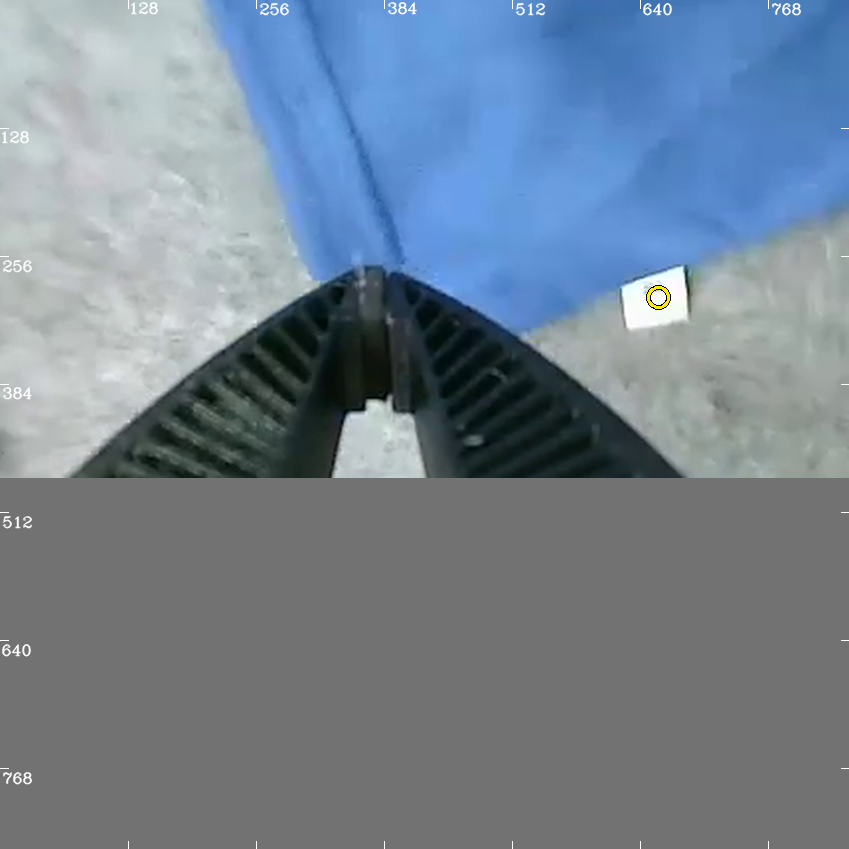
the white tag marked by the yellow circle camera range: 19 centimetres
